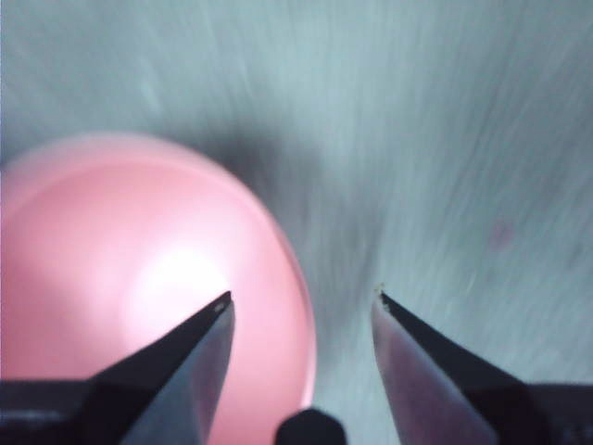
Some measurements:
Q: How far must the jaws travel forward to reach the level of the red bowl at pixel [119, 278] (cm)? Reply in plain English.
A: I'd say 7.7 cm.
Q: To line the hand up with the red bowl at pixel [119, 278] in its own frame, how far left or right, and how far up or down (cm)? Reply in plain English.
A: Shift 9.5 cm to the left and 3.4 cm down.
